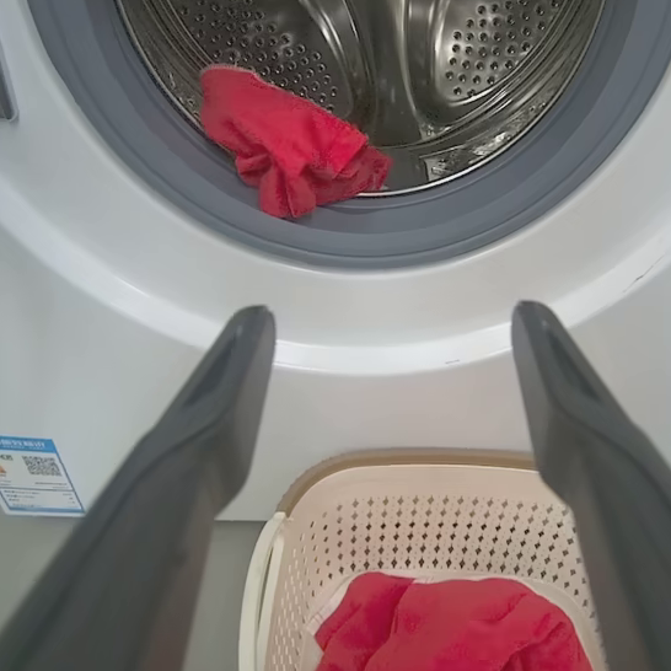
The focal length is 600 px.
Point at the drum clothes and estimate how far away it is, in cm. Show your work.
Location: (285, 146)
Opposite edges: (200, 109), (357, 195)
Span in the image = sqrt((357 - 200)^2 + (195 - 109)^2) = 179 px
Physical span: about 12.1 cm
Distance from the camera = focal length * physical span / span in the image = 600 * 12.1 / 179 = 40.6 cm
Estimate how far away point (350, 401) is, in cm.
47.1
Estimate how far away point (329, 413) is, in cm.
47.9
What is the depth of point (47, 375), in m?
0.428
